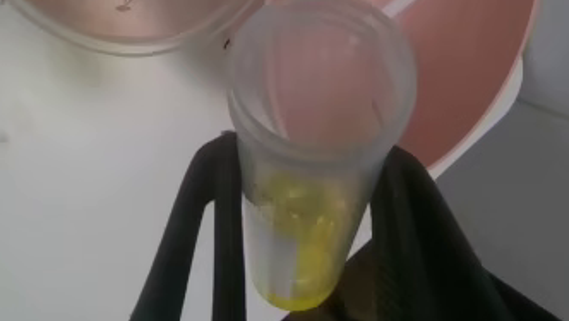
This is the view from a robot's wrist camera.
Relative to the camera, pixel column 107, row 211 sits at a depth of 267 millimetres.
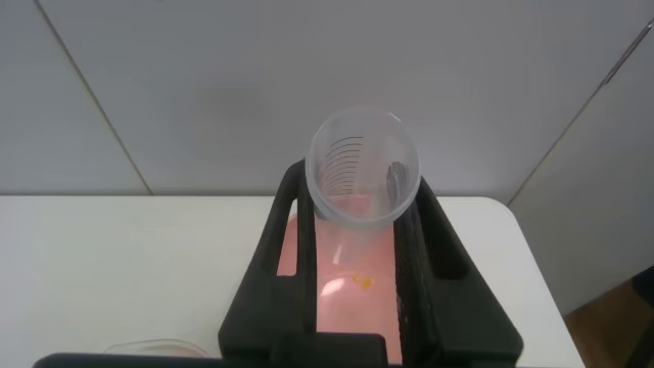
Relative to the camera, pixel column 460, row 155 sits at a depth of 318 millimetres.
